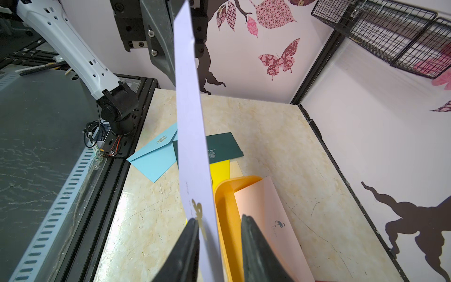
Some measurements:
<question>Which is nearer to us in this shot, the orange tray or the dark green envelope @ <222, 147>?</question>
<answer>the orange tray</answer>
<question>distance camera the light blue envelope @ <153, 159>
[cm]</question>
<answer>47.1 centimeters</answer>
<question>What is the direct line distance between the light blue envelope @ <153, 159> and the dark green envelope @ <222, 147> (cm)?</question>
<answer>22.2 centimeters</answer>
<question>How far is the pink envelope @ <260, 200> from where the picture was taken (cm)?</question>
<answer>38.7 centimeters</answer>
